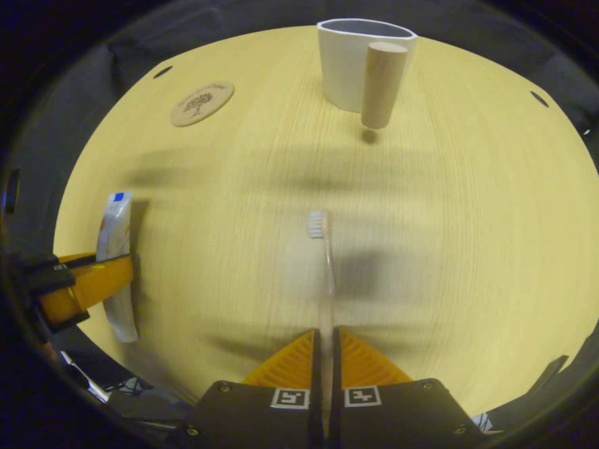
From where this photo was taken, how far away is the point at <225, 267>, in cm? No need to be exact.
16 cm
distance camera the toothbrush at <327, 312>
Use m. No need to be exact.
0.14 m
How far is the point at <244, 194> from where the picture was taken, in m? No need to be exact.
0.17 m
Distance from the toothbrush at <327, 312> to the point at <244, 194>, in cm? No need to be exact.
12 cm
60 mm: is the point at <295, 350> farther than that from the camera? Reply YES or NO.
YES
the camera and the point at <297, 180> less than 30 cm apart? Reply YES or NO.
YES
